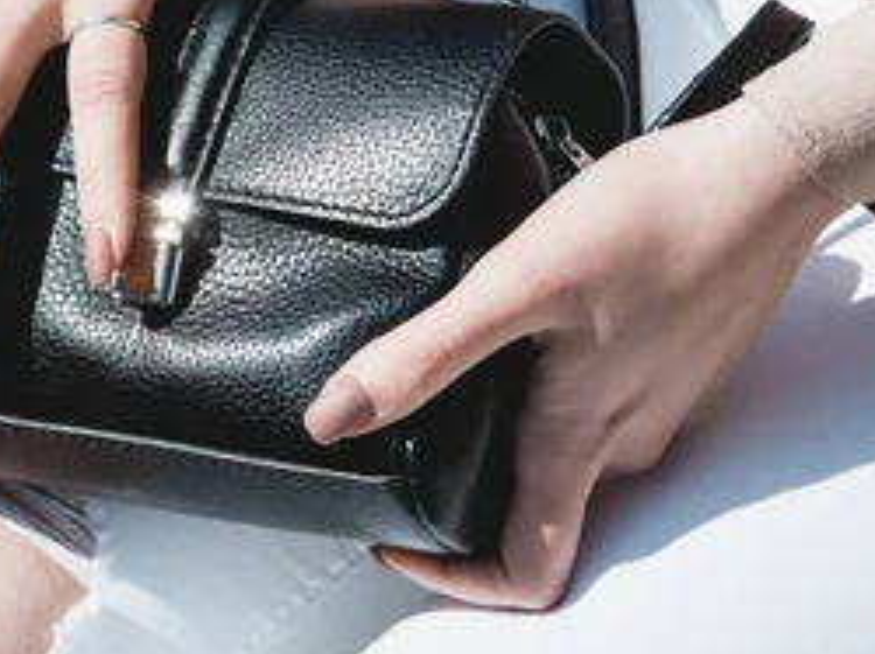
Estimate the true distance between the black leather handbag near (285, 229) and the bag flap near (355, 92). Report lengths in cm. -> 3.9
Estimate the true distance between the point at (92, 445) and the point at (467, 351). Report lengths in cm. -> 11.4
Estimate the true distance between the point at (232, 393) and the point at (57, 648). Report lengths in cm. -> 9.8
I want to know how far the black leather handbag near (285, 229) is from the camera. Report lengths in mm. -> 945
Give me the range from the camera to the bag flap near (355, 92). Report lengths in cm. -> 95.0
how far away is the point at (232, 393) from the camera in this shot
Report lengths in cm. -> 94.2
